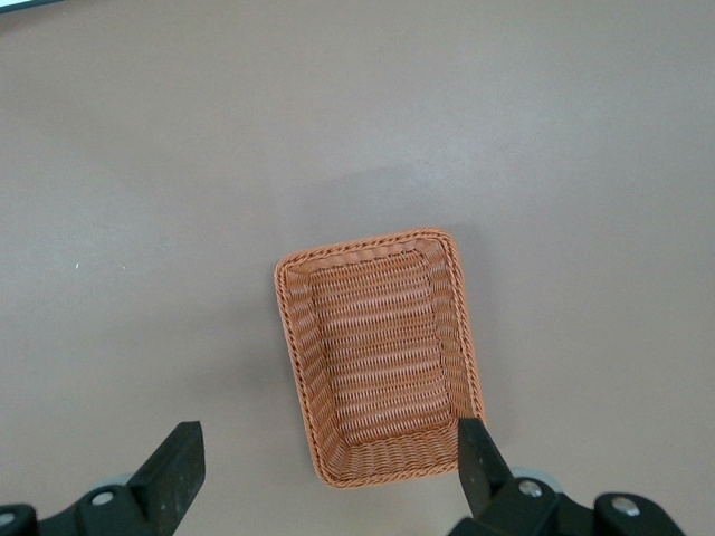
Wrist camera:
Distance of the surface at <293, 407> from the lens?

Roughly 65.3 cm

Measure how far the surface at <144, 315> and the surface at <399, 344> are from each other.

Roughly 38.2 cm

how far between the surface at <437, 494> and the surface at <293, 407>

Roughly 25.7 cm

